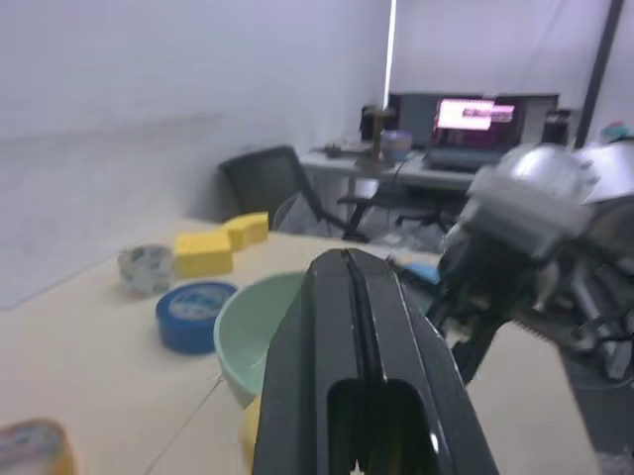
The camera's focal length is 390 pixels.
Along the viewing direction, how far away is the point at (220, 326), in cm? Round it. 34 centimetres from the camera.
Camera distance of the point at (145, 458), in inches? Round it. 14 inches or so.
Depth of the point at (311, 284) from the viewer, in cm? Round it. 8 centimetres, roughly.
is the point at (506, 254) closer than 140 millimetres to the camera No.
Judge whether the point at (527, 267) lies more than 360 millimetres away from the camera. No.
